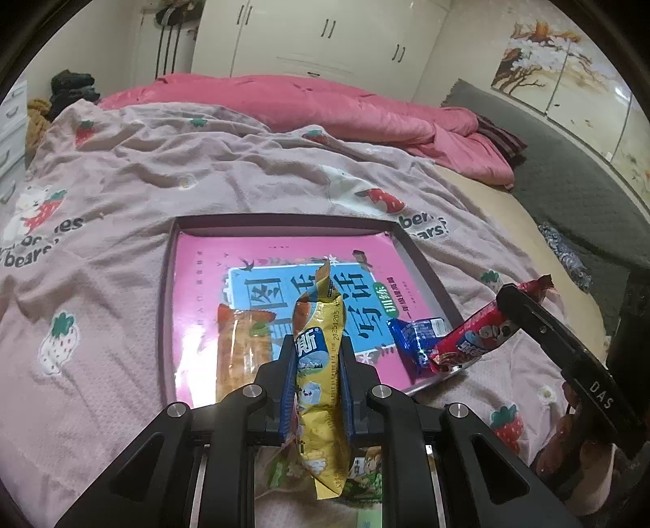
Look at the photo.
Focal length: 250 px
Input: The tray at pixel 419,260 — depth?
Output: About 32 cm.
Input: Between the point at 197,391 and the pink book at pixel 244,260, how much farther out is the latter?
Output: About 10 cm.
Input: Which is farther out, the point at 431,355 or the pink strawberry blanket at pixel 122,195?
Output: The pink strawberry blanket at pixel 122,195.
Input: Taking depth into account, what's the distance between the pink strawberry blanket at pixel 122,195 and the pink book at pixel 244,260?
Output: About 21 cm.
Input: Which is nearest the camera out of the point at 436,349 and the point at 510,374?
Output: The point at 436,349.
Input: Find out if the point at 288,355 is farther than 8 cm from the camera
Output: Yep.
